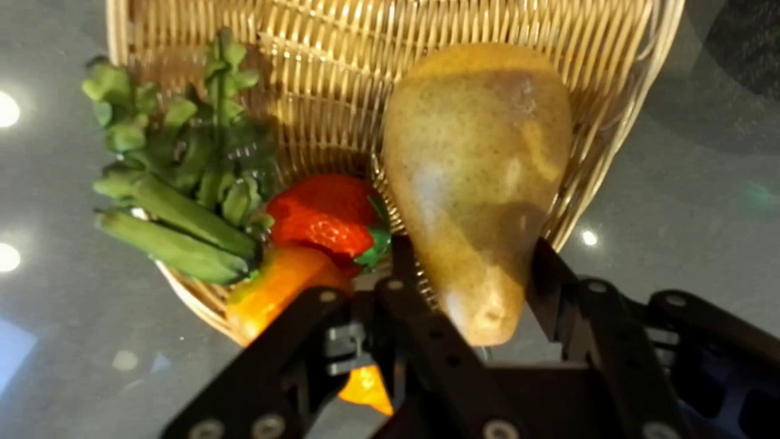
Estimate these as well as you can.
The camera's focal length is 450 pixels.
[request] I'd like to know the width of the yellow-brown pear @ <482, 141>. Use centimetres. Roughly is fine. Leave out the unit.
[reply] 6
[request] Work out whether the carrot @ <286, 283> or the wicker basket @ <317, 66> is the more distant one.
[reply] wicker basket
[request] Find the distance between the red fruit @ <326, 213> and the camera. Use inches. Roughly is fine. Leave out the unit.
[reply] 6
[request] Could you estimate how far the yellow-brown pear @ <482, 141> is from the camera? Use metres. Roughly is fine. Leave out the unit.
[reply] 0.13
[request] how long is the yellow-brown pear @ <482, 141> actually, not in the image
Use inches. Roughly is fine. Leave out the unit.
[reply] 3
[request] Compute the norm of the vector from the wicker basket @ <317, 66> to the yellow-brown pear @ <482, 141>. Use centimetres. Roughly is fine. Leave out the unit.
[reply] 8
